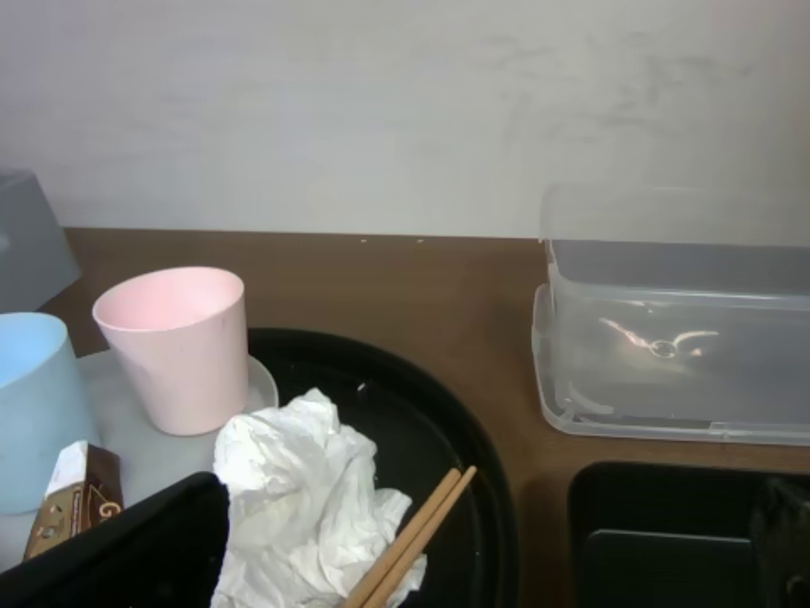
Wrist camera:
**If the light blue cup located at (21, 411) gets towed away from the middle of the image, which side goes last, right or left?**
right

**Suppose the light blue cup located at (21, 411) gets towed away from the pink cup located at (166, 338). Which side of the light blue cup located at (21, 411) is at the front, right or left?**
left

